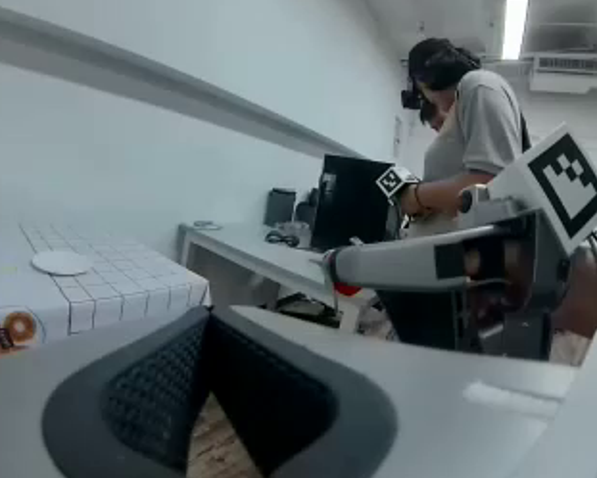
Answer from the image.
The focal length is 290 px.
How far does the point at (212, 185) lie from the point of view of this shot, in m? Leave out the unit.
1.60
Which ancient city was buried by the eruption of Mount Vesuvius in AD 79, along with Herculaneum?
Pompeii
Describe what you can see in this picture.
Beyond your dark gripper fingers, a person in a light short-sleeved top and dark headwear stands in a white-walled room near a white desk with black equipment, with a robotic device bearing a black-and-white marker on the right and a table with a grid-patterned cover on the left.
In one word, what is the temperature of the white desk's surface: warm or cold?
Unknown
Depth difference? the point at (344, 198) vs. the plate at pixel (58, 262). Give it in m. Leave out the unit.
0.97
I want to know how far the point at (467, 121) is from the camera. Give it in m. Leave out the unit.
0.77
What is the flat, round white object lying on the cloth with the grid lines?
It looks like a white plate.
